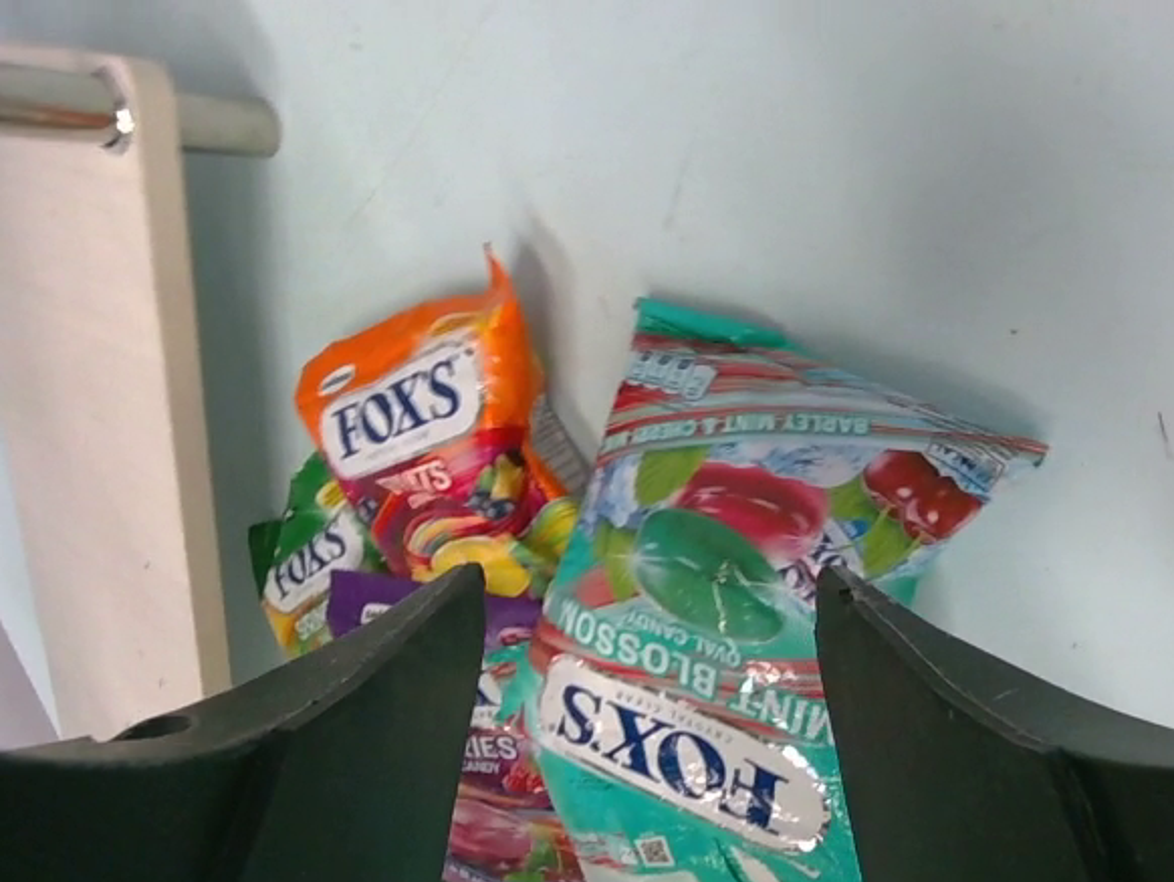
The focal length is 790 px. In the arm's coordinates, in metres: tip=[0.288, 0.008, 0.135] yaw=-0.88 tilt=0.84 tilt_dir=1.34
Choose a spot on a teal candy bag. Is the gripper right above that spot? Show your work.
Teal candy bag: pixel (755, 465)
Going straight down, the gripper lands at: (804, 494)
Error right in the picture ≈ -0.016 m
Error up in the picture ≈ 0.006 m
Picture right, in the arm's axes = (cos(yaw), sin(yaw)) = (cos(-0.88), sin(-0.88)) = (0.637, -0.771)
Picture up, in the arm's axes = (-sin(yaw), cos(yaw)) = (0.771, 0.637)
Move = error right × picture right + error up × picture up = -0.016 × (0.637, -0.771) + 0.006 × (0.771, 0.637) = (-0.006, 0.016) m
New position = tip + move = (0.288, 0.008) + (-0.006, 0.016) = (0.282, 0.024) m
Distance to move = √((-0.006)² + 0.016²) = 0.017 m
Lined up (within 0.02 m)? 0.017 < 0.02, so yes
